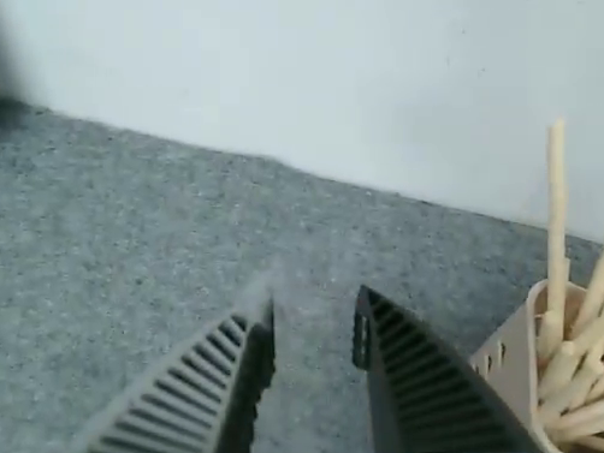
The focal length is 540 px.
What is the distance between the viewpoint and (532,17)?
31.1cm

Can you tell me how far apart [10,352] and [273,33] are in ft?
0.861

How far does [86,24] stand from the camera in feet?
1.254

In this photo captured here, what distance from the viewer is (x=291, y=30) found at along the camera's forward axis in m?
0.352

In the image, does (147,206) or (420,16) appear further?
(147,206)

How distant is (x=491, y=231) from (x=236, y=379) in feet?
1.240

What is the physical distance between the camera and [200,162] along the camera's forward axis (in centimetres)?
44.3

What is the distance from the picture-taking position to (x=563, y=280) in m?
0.210

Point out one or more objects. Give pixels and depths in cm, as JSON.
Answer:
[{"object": "basket", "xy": [522, 376], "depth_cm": 21.2}]

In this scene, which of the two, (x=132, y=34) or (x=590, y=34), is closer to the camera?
(x=590, y=34)

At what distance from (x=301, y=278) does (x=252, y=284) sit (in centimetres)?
3.6

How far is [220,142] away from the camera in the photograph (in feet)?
1.467

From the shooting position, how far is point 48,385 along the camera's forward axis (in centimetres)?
33.6

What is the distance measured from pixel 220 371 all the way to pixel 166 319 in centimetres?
27.8

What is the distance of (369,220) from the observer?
431 millimetres

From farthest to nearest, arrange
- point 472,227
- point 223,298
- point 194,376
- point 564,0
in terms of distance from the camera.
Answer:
point 472,227
point 223,298
point 564,0
point 194,376

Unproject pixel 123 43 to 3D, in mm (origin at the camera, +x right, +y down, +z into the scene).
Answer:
(-126, -130, 389)

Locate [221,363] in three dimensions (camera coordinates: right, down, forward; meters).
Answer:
(-0.015, 0.026, 0.104)
